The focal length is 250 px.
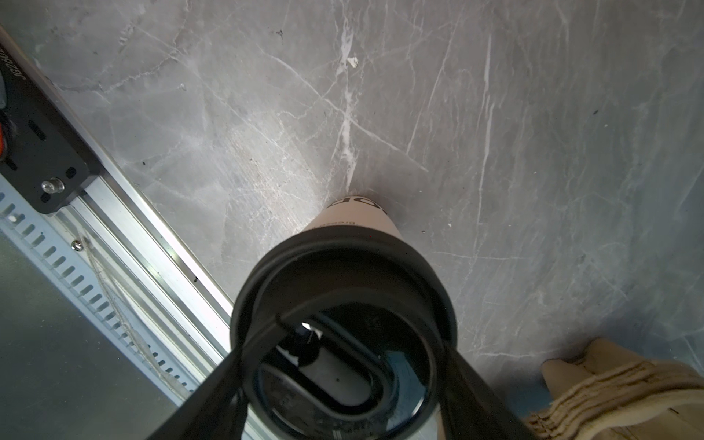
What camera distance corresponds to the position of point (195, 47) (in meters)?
0.17

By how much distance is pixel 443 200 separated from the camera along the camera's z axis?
7.67 inches

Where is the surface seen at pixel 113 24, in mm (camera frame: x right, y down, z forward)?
(-163, -125, 173)

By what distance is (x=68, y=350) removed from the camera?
259 millimetres

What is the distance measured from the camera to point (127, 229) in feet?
0.71

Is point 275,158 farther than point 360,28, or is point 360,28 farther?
point 275,158

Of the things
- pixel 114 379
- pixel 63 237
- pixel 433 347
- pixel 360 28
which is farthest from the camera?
pixel 114 379

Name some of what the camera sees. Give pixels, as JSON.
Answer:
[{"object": "black lid", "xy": [343, 274]}, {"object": "paper cup", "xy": [356, 215]}]

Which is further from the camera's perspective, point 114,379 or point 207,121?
point 114,379

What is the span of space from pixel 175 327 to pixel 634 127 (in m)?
0.41

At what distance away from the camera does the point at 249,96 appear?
0.596 feet

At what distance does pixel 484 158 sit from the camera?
0.18m

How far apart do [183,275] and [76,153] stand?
0.12 meters

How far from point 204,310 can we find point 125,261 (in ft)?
0.27

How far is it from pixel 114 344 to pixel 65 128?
0.20m

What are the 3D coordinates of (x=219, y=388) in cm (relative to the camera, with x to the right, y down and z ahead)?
(-3.7, 4.8, 7.2)

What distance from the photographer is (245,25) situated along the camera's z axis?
16.9 centimetres

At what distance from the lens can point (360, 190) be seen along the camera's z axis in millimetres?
195
